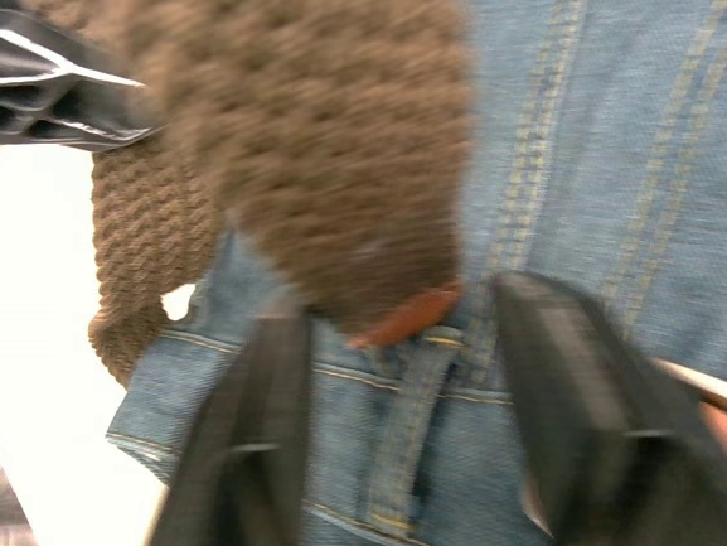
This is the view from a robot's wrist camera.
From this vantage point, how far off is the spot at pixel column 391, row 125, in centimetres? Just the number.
6.4
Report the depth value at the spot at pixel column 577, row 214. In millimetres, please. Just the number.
127
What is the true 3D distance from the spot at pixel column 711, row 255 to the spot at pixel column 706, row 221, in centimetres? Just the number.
0.8
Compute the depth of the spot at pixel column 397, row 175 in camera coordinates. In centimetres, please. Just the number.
6.9
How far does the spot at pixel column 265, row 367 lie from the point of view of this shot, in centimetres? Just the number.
7.1
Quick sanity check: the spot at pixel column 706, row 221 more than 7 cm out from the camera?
Yes.
